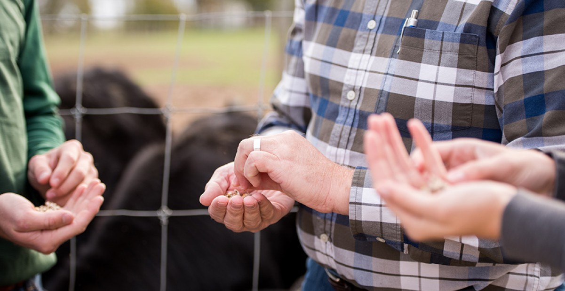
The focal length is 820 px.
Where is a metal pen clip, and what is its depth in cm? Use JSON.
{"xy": [409, 24], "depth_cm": 95.1}
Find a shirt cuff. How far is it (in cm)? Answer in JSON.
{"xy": [371, 213], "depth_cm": 92.1}
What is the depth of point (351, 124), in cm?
98.4
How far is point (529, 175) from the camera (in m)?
0.724
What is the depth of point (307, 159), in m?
0.898
